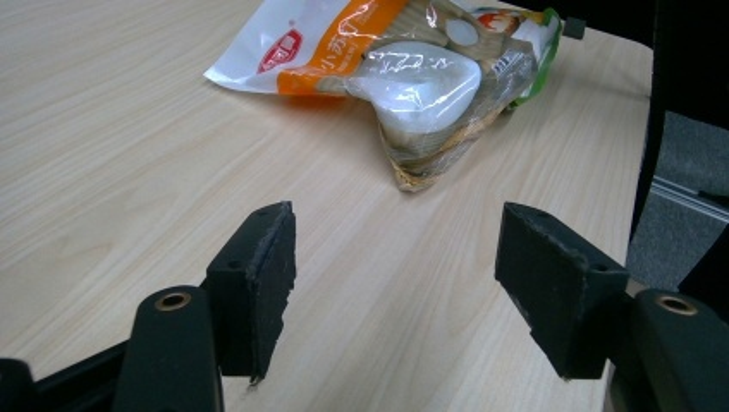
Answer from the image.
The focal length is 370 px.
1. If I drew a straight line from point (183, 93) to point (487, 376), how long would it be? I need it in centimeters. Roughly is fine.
27 centimeters
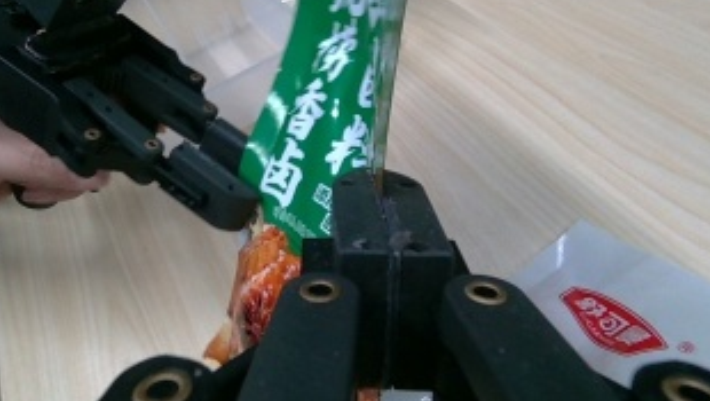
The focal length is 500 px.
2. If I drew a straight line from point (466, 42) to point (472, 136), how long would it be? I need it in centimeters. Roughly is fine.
10 centimeters
